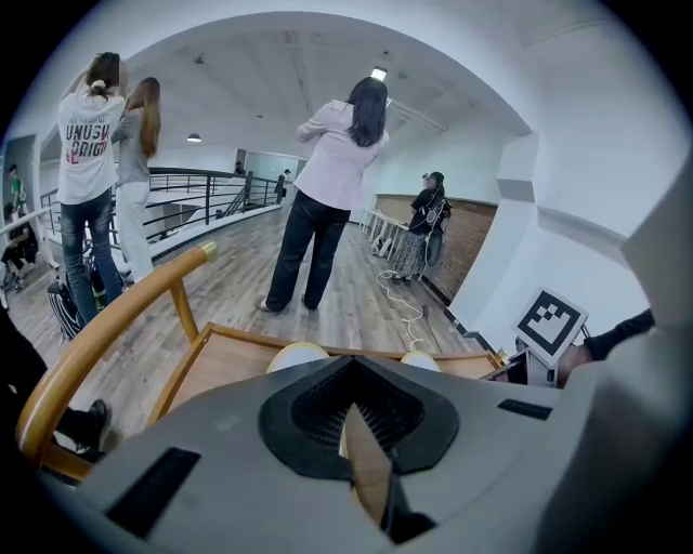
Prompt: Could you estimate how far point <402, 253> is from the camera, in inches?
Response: 83.2 in.

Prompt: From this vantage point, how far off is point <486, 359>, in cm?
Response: 32.7 cm.

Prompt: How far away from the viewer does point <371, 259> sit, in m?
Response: 2.974 m.

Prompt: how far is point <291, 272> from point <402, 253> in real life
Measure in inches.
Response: 60.5 in.

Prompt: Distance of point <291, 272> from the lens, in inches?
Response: 41.9 in.

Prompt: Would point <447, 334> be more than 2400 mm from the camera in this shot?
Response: No.

